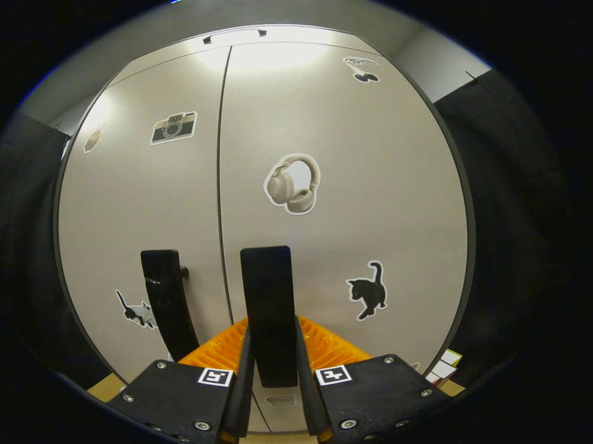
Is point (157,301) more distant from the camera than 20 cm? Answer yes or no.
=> No.
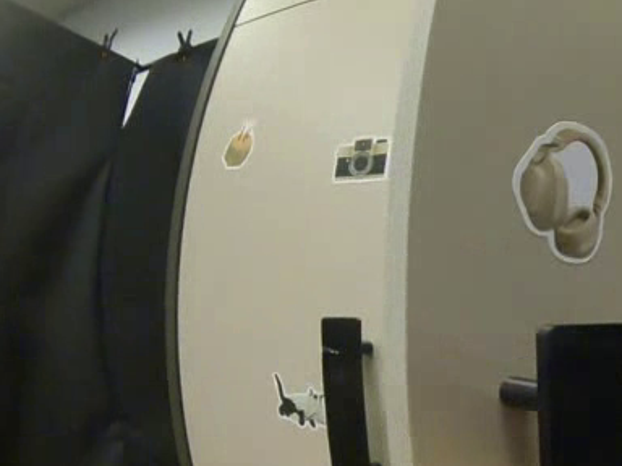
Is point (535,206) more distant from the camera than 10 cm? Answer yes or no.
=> Yes.
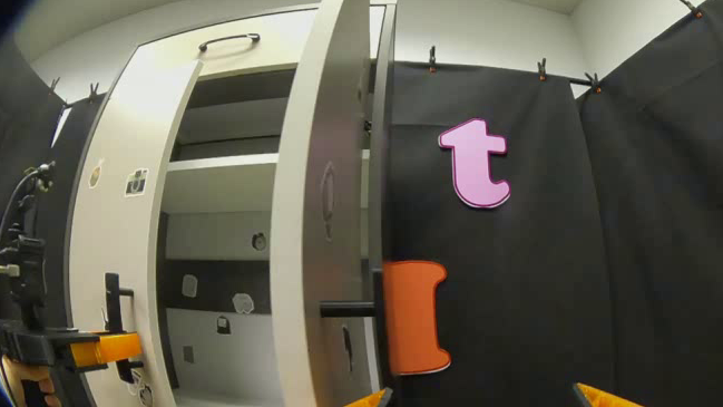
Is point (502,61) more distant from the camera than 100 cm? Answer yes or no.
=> Yes.
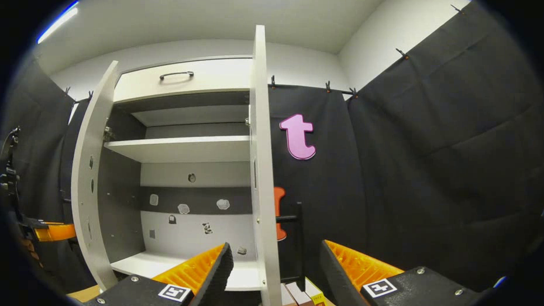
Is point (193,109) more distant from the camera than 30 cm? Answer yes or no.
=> Yes.
